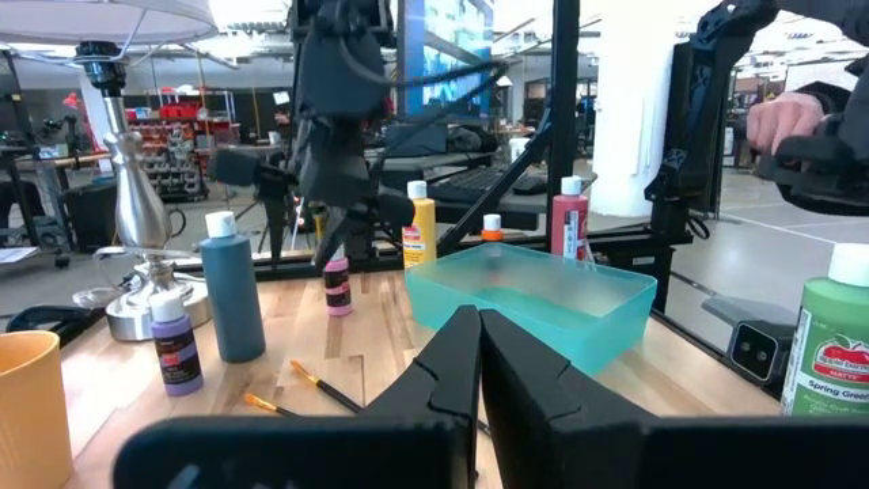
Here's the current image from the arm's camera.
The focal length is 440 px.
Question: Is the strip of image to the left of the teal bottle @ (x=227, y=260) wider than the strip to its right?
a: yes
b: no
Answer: b: no

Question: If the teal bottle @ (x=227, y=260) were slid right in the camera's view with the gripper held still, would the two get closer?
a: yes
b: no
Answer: a: yes

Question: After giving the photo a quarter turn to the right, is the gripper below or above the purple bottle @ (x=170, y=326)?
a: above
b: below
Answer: b: below

